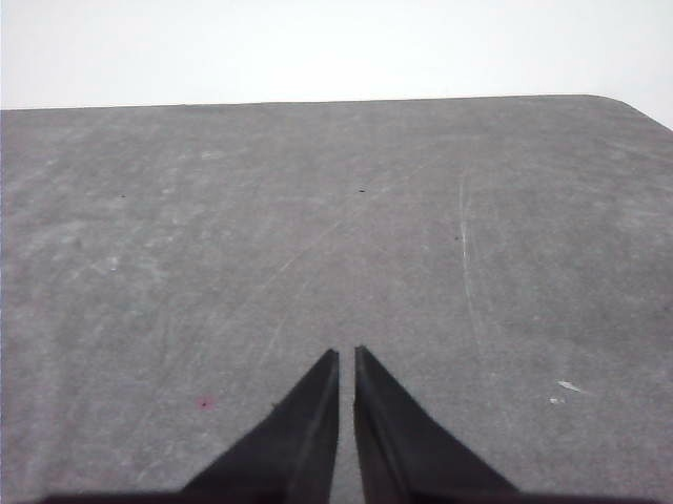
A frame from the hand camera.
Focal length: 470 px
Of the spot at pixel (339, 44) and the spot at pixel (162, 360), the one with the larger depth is the spot at pixel (339, 44).
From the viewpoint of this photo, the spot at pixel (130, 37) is 634 millimeters away.
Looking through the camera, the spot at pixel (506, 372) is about 266 millimeters away.
